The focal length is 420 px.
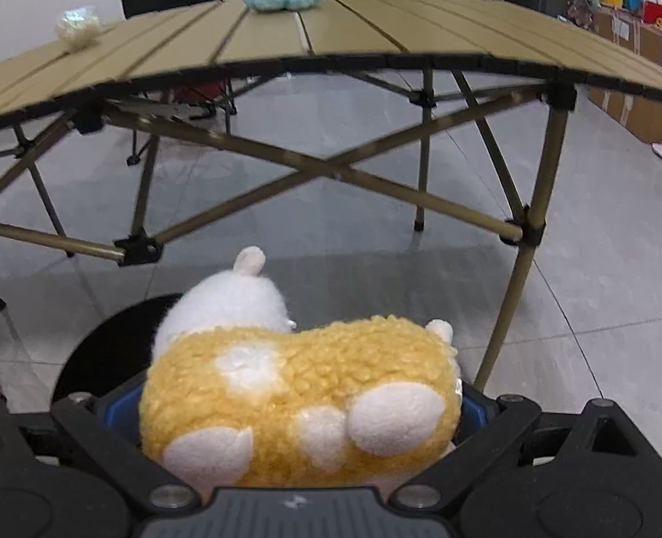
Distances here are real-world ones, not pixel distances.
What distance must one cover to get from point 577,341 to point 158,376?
753mm

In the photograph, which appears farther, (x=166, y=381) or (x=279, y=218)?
(x=279, y=218)

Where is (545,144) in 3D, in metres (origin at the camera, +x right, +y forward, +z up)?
(0.195, 0.333, 0.111)

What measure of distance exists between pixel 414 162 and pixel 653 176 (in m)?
0.93

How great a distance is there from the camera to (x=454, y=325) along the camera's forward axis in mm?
702

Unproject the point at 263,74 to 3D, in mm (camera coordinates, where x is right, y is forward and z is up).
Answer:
(-38, 225, 114)

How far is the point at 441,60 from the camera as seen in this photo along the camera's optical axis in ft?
0.74

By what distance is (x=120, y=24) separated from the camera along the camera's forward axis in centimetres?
55.8

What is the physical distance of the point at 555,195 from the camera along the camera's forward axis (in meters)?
1.02

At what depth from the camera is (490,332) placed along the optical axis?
0.68m

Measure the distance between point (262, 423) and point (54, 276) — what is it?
3.132 feet

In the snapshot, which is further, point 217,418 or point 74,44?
point 74,44

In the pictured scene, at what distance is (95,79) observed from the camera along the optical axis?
229 mm

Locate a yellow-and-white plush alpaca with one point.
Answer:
(295,402)

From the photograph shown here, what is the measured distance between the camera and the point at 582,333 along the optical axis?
2.204 feet

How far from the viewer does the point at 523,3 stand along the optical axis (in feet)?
7.13

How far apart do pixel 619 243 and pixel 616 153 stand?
0.63m

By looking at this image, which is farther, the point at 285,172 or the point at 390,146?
the point at 285,172
